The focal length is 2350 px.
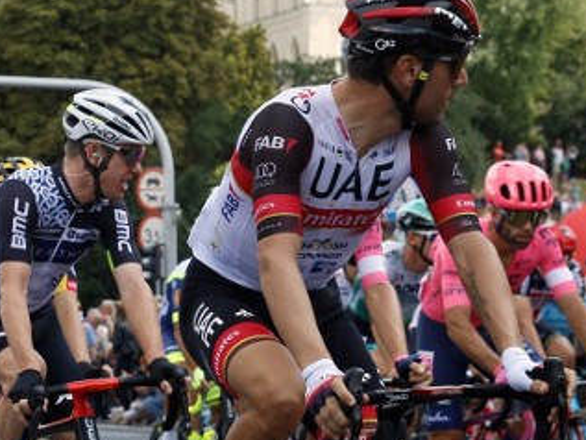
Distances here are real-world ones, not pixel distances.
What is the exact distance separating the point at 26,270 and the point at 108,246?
0.45 meters

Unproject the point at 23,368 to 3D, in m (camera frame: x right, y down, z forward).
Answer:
(-0.94, 0.52, 8.15)

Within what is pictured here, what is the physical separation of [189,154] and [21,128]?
4.83m

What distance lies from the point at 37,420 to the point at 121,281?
766 mm

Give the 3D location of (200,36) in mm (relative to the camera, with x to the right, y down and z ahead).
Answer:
(-2490, -4952, 63553)

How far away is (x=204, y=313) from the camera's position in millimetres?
6595

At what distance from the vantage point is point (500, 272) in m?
6.03

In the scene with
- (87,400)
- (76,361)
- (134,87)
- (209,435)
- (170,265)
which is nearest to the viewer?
(87,400)

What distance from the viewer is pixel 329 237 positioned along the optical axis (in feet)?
21.5

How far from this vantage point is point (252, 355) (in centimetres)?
632

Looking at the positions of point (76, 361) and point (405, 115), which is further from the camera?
point (76, 361)

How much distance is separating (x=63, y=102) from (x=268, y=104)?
2217 inches

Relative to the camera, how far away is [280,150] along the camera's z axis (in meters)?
6.08

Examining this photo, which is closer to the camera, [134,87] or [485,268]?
[485,268]

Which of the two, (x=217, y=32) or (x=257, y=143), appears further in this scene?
(x=217, y=32)

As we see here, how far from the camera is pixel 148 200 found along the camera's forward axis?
119 ft

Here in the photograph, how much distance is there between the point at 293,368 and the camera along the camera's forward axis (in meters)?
6.26

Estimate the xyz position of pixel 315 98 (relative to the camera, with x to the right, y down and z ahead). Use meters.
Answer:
(0.06, -0.32, 6.25)

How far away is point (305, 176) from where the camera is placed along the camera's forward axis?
6.28 m

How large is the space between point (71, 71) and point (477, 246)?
56.1 meters

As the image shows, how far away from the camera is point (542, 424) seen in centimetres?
571

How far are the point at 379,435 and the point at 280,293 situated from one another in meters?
0.49

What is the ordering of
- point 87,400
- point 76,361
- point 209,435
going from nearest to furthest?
point 87,400 < point 76,361 < point 209,435
